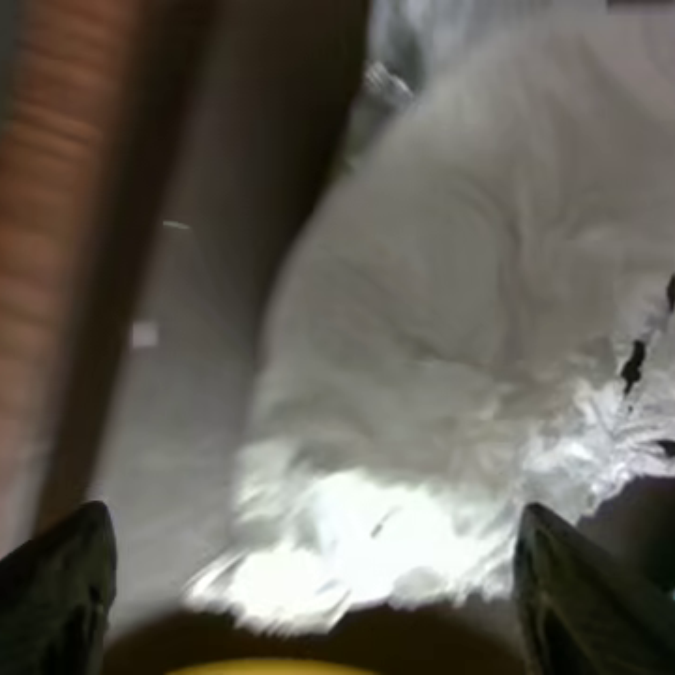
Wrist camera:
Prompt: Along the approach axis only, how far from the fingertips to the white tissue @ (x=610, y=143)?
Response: About 8 cm

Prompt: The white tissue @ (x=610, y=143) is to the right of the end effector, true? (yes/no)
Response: Yes

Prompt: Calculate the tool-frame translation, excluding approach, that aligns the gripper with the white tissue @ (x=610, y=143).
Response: Right by 7 cm, up by 5 cm

